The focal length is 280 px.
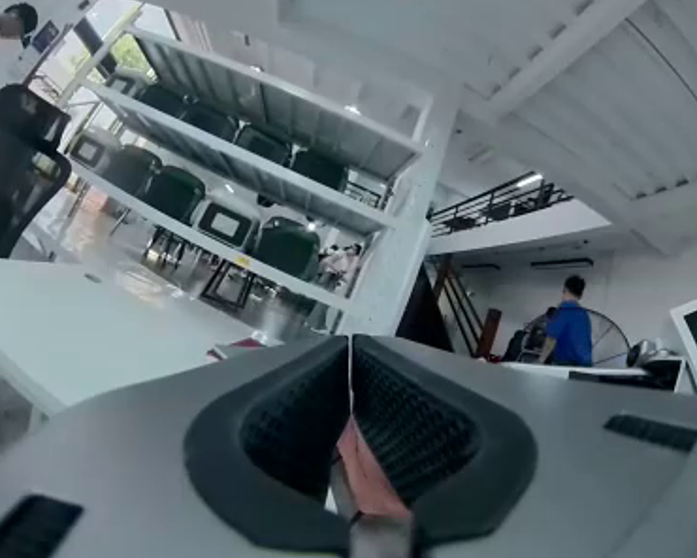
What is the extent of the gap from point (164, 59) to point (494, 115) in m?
2.593

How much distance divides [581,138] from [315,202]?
2.481 m

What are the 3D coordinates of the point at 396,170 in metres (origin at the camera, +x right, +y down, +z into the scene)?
(0.317, -0.694, 1.739)

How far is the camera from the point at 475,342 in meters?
4.692

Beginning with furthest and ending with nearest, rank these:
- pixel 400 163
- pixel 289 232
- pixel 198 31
pixel 198 31 → pixel 400 163 → pixel 289 232

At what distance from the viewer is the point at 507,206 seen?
5.110 metres

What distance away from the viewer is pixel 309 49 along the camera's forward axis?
1807 mm

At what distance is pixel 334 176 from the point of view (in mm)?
1416

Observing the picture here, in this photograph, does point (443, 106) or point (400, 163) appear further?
point (443, 106)

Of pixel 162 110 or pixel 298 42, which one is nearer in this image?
pixel 162 110

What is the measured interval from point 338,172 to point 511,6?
1.605 meters

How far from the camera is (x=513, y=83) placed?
5.482 ft

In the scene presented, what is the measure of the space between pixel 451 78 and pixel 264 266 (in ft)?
7.052

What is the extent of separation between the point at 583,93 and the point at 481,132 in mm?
921

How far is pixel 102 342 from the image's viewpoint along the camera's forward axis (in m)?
0.514

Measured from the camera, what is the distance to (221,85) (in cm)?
143.6

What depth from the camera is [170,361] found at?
0.627 metres

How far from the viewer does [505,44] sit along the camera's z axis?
141.6 cm

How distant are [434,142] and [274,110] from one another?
1.168 metres

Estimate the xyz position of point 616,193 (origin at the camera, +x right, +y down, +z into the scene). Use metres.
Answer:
(2.981, -0.745, 2.353)

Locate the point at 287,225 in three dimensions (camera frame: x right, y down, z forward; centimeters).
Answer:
(-31.1, -26.3, 140.5)

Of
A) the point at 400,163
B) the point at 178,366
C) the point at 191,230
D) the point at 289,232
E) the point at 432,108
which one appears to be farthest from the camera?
the point at 432,108

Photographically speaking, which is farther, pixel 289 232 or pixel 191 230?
pixel 289 232
